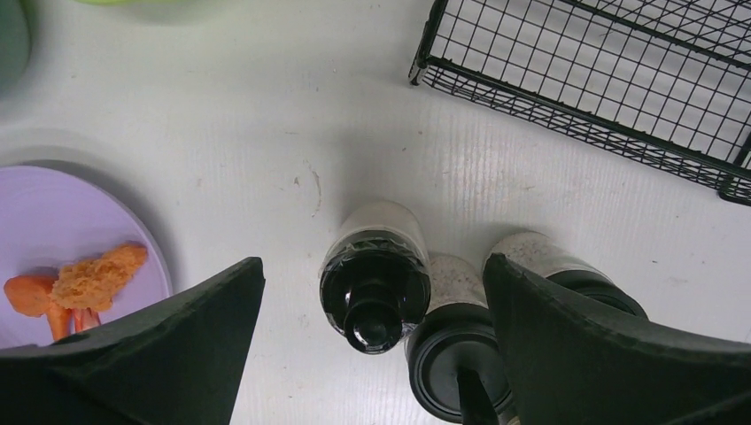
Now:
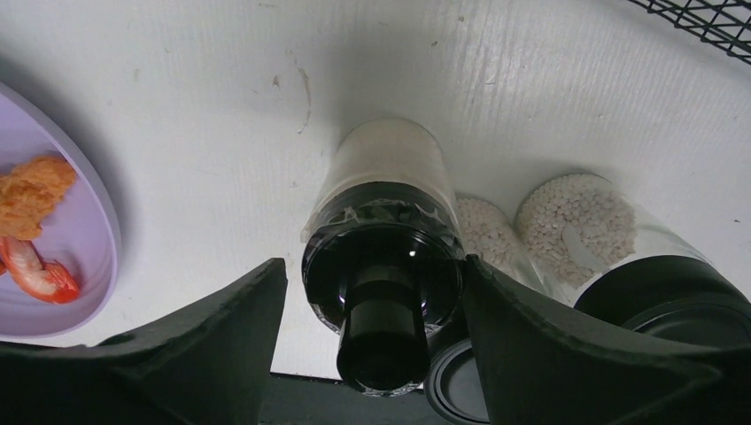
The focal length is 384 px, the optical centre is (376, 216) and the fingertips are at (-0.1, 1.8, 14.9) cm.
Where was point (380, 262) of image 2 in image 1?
[368, 274]
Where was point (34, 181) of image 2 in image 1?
[117, 261]
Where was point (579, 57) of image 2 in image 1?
[504, 151]
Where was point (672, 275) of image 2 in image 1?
[572, 278]
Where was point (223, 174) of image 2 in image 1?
[255, 251]
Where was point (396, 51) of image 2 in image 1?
[379, 156]
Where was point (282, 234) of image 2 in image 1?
[300, 298]
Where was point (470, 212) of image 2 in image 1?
[443, 264]
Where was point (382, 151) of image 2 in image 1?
[371, 217]
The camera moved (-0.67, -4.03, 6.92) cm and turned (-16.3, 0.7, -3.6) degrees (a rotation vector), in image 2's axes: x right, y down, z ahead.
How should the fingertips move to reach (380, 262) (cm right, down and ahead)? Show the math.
Match in image 1: (368, 274)
Lens distortion: small
With the camera's turn undone = (368, 274) rotated by (16.3, -0.7, 3.6) degrees = (363, 163)
Disparity in y = 163 − 262 = -99 px
Pixels from centre = 163 − 216 = -53 px
Depth = (focal length × move down − pixels from centre × move ahead) / disparity = (384 × (-4.03) − (-53) × 6.92) / (-99) = (-1547.52 − (-366.76)) / (-99) = -1180.76 / (-99) = 11.9 cm
Right of the camera = (x − centre x) × depth / focal length = (380 − 376) × 11.9 / 384 = 0.1 cm
Down from the camera = (y − centre y) × depth / focal length = (262 − 216) × 11.9 / 384 = 1.4 cm
From the fingertips = (right, down, depth) − fingertips = (0.1, 1.4, 11.9) − (-0.1, 1.8, 14.9) = (0.2, -0.4, -3.0) cm
If I closed now, would that point be between the fingertips? no
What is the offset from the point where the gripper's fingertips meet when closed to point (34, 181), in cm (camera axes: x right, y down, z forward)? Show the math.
Match in image 1: (117, 261)
Lens distortion: small
With the camera's turn undone = (117, 261) rotated by (16.3, -0.7, 3.6) degrees = (108, 134)
Disparity in x = 108 − 34 = 74 px
Pixels from centre = 108 − 376 = -268 px
Depth = (focal length × move right − pixels from centre × move ahead) / disparity = (384 × (-0.67) − (-268) × 6.92) / 74 = (-257.28 − (-1854.56)) / 74 = 1597.28 / 74 = 21.6 cm
Right of the camera ≈ -19.5 cm
Down from the camera ≈ -2.0 cm
From the fingertips = (right, down, depth) − fingertips = (-19.5, -2.0, 21.6) − (-0.1, 1.8, 14.9) = (-19.4, -3.8, 6.7) cm
If I closed now, would that point be between the fingertips? no
